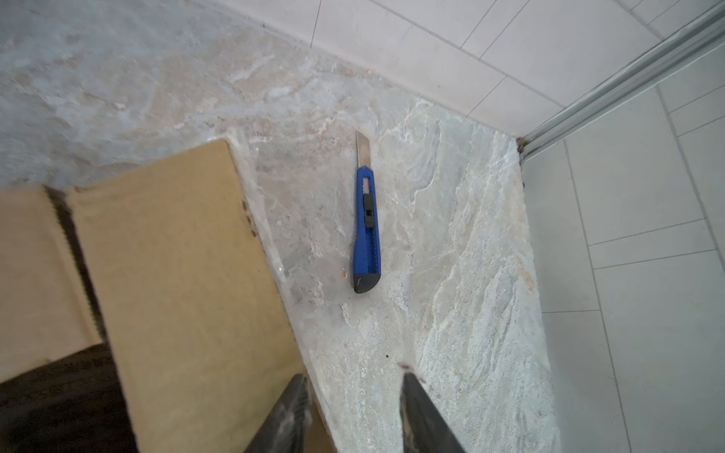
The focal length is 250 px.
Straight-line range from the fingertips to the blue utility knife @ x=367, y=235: 0.234 metres.
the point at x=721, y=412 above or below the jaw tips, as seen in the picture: Below.
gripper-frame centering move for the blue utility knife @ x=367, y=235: Right 0.026 metres, down 0.047 metres.
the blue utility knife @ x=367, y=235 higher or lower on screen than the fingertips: Higher.
